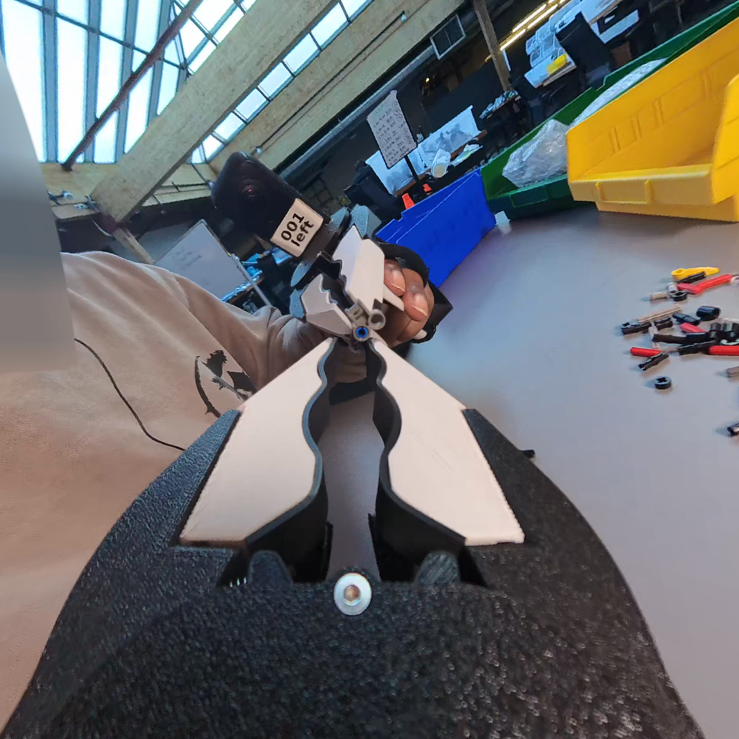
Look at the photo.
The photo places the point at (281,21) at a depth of 4.26 m.
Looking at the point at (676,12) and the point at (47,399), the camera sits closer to the point at (47,399).
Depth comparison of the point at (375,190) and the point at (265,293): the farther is the point at (265,293).
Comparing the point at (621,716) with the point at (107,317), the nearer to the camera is the point at (621,716).
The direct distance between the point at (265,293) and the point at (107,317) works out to 3.76 m.
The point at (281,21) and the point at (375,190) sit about 3.18 m from each other.
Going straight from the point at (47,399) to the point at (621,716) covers 0.29 m.
